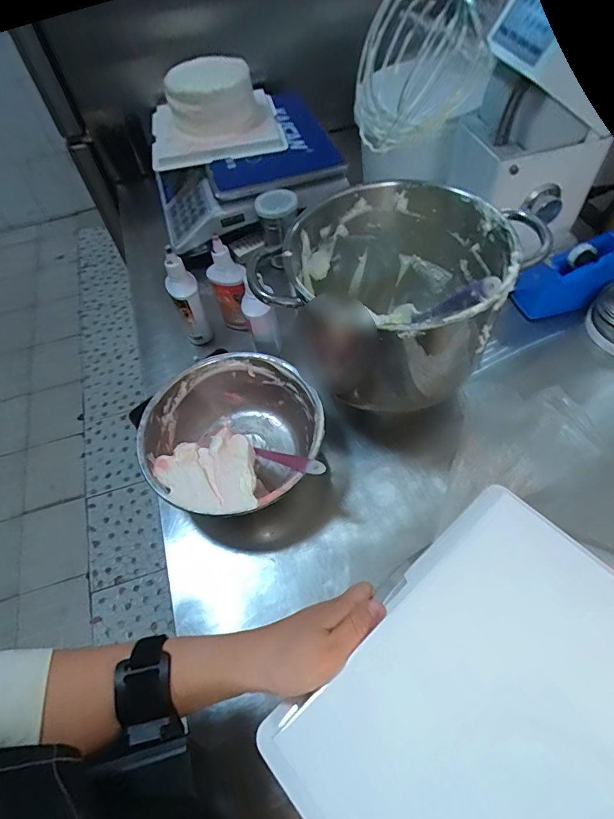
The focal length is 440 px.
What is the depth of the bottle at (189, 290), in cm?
63.7
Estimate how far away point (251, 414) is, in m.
0.49
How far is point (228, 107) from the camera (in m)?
0.71
